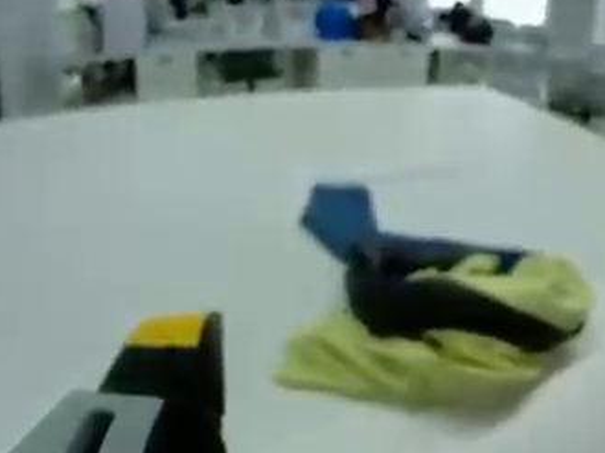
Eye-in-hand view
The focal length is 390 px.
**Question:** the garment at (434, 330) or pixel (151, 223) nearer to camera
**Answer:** garment at (434, 330)

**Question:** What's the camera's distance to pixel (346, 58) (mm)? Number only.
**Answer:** 2306

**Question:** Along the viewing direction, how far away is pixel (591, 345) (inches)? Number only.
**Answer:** 11.2

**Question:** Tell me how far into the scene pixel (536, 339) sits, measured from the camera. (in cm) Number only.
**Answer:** 27.2

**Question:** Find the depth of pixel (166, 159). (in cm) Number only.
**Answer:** 69.9

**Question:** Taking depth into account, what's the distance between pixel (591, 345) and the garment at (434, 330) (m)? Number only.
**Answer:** 0.159

